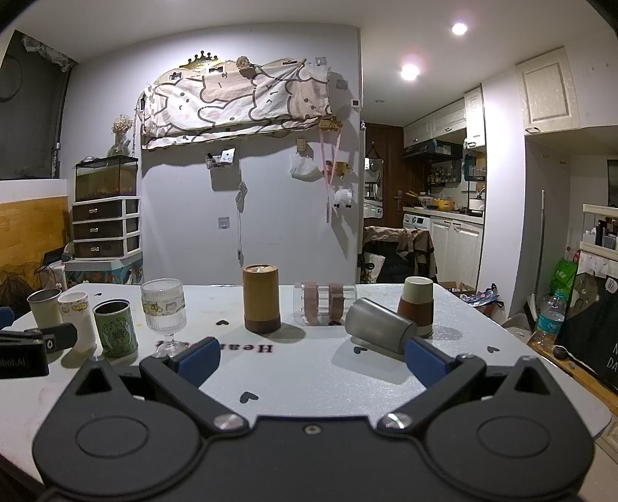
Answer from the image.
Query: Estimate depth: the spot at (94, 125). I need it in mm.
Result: Depth: 1089 millimeters.
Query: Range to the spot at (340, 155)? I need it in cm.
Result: 127.8 centimeters from the camera.
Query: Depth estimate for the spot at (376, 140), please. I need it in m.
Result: About 3.217 meters from the camera.
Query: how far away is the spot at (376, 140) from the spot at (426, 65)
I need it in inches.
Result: Approximately 68.7 inches.
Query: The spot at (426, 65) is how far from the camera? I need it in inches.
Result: 58.3 inches or so.
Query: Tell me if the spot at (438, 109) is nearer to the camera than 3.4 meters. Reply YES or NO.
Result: YES
